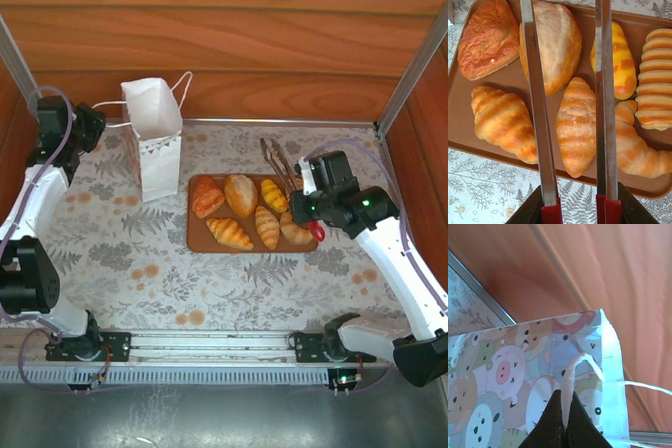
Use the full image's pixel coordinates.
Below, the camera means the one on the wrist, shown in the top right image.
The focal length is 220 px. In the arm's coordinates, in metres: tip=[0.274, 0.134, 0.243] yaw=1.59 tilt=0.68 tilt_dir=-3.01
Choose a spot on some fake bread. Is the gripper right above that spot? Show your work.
Fake bread: pixel (575, 126)
Spot straight below the gripper: (593, 173)
Error right in the picture ≈ -0.020 m
Error up in the picture ≈ 0.061 m
Picture right, in the arm's axes = (cos(yaw), sin(yaw)) = (cos(1.59), sin(1.59)) = (-0.019, 1.000)
Picture up, in the arm's axes = (-sin(yaw), cos(yaw)) = (-1.000, -0.019)
Move = error right × picture right + error up × picture up = -0.020 × (-0.019, 1.000) + 0.061 × (-1.000, -0.019) = (-0.061, -0.021) m
Goal = tip + move = (0.274, 0.134) + (-0.061, -0.021) = (0.213, 0.113) m
Length of the move = √((-0.061)² + (-0.021)²) = 0.065 m
Lined up (within 0.02 m)? 0.065 ≥ 0.02, so no
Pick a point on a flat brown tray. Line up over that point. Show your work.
Flat brown tray: pixel (450, 123)
Spot straight below the gripper: (593, 173)
Error right in the picture ≈ -0.228 m
Error up in the picture ≈ 0.081 m
Picture right, in the arm's axes = (cos(yaw), sin(yaw)) = (cos(1.59), sin(1.59)) = (-0.019, 1.000)
Picture up, in the arm's axes = (-sin(yaw), cos(yaw)) = (-1.000, -0.019)
Move = error right × picture right + error up × picture up = -0.228 × (-0.019, 1.000) + 0.081 × (-1.000, -0.019) = (-0.077, -0.230) m
Goal = tip + move = (0.274, 0.134) + (-0.077, -0.230) = (0.197, -0.096) m
Length of the move = √((-0.077)² + (-0.230)²) = 0.243 m
Lined up before moving (within 0.02 m)? 0.243 ≥ 0.02, so no
